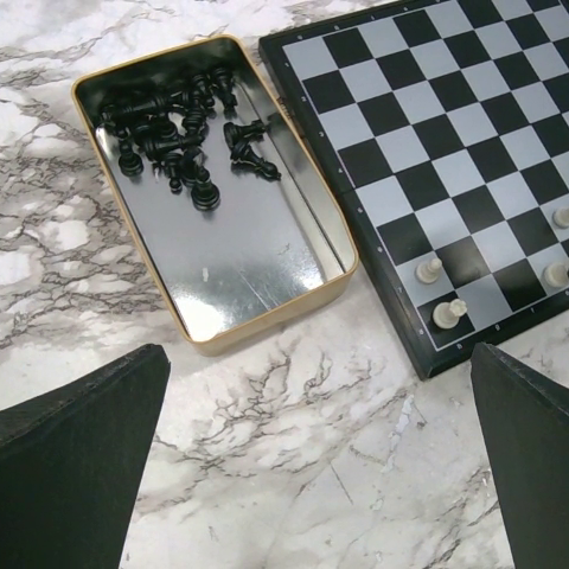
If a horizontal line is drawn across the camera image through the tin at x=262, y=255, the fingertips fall below it.
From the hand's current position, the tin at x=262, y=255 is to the left.
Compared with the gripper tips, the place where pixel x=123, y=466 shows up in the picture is lower.
